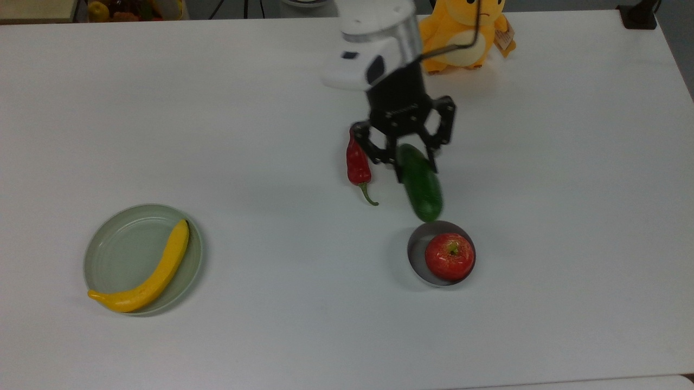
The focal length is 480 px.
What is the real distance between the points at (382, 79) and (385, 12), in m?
0.08
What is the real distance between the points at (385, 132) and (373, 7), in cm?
17.0
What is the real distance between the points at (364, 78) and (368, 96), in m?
0.08
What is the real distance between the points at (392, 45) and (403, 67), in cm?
5.0
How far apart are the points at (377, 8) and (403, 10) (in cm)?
3.0
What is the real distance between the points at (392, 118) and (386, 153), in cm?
5.3
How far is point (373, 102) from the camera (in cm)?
58.8
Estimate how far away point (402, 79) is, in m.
0.56
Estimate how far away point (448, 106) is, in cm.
61.0
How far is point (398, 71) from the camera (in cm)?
56.0
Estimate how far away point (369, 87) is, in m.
0.58
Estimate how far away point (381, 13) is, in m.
0.51
